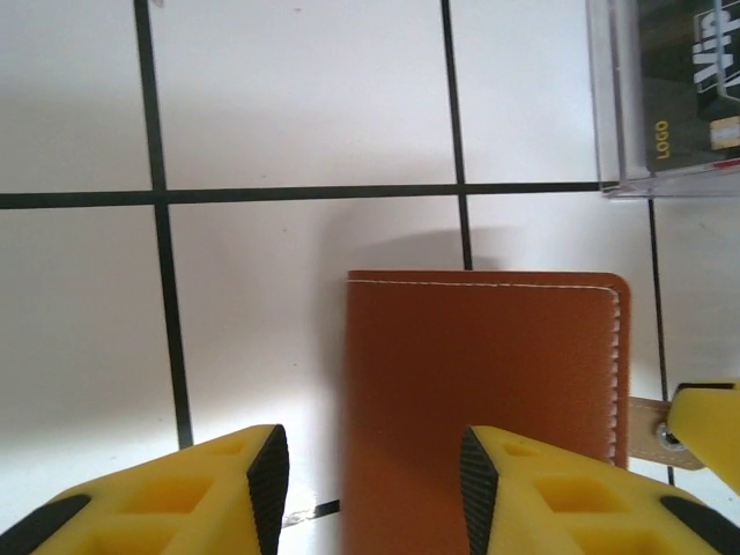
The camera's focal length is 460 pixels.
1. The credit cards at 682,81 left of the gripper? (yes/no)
no
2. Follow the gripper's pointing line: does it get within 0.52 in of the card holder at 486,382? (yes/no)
no
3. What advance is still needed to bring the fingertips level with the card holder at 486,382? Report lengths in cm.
I'd say 2.2 cm.
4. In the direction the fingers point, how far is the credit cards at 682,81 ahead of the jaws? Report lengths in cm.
12.7 cm ahead.
